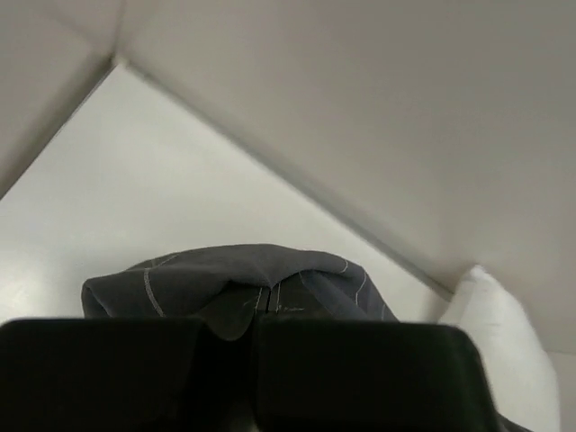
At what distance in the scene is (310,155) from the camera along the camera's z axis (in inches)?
20.01

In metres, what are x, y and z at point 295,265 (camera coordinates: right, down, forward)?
(0.002, 0.017, 0.121)

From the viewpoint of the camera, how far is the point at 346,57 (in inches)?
13.60

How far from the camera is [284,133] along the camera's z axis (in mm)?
486

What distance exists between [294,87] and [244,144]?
0.532 ft

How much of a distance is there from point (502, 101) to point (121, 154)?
0.444m

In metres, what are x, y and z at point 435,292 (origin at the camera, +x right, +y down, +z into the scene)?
(0.313, 0.164, 0.754)

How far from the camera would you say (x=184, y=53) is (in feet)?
1.383

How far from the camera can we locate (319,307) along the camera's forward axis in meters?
0.088

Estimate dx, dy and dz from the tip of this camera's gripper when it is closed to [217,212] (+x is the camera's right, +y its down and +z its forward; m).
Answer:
(-0.099, -0.021, 0.375)

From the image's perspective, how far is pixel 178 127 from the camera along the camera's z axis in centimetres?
51.9

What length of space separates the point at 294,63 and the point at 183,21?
0.423 feet

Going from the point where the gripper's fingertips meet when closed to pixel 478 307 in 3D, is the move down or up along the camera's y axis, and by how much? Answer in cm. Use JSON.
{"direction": "down", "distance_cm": 14.7}

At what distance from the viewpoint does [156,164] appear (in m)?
0.491

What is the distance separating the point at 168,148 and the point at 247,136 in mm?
113

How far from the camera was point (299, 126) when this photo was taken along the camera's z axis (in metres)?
0.461

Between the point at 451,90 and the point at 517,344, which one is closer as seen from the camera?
the point at 451,90

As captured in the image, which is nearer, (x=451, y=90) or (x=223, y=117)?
(x=451, y=90)

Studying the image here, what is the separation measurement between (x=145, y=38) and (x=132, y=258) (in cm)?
27.0

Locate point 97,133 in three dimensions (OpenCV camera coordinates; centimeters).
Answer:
(-24.8, -10.6, 45.8)

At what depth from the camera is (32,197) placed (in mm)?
407

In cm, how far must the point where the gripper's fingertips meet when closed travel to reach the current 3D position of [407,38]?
25.7

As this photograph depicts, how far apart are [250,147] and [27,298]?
34.2 centimetres

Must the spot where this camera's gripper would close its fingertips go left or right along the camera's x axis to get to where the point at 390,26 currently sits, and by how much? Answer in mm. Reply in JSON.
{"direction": "right", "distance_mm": 93}
